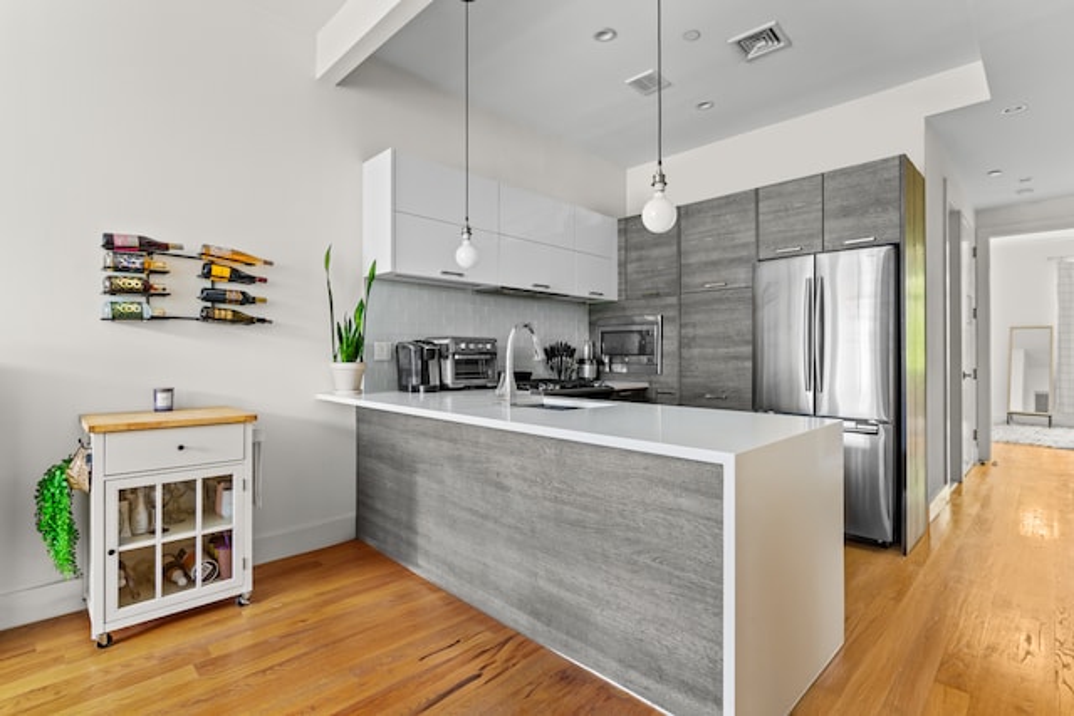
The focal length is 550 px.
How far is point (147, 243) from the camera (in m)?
2.521
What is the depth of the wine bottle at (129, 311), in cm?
252.1
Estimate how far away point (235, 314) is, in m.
2.811
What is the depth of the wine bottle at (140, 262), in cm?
252.9
